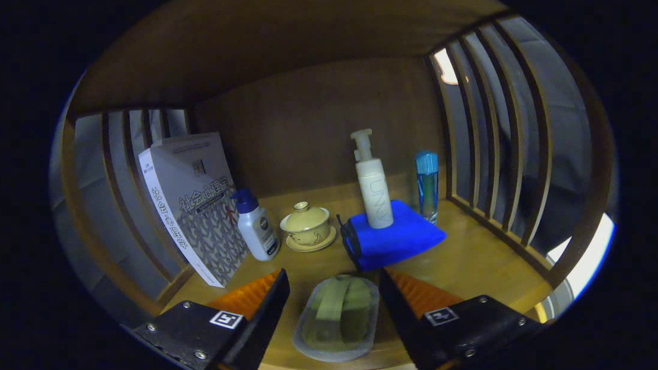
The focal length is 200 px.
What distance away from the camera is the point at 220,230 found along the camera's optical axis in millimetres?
261

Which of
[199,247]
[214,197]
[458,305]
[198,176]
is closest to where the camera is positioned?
[458,305]

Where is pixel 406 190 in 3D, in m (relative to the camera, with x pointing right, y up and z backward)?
(0.159, -0.011, -0.379)

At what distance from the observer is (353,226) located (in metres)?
0.325

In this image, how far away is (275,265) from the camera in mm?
275

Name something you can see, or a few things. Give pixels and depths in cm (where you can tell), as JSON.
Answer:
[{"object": "cream lidded cup", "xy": [304, 221], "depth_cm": 28.2}, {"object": "blue cap", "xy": [245, 201], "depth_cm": 26.4}, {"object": "green brush", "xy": [338, 316]}, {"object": "white pump bottle", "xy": [374, 185], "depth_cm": 29.0}, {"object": "matching slatted wall", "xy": [500, 146]}, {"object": "book", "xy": [191, 203], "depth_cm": 21.6}]

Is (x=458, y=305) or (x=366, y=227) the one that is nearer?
(x=458, y=305)

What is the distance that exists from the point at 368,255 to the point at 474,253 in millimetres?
155

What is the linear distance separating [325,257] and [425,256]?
14.8cm

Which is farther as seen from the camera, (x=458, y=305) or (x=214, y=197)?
(x=214, y=197)

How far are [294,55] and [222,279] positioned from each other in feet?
1.364

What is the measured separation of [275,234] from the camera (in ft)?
1.036

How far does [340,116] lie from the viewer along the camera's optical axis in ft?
1.109

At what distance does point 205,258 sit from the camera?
0.694ft

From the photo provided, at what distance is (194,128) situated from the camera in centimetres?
34.7

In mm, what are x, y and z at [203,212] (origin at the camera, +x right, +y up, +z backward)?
(-179, -43, -236)

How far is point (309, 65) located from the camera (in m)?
0.301

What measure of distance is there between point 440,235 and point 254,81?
1.474 ft
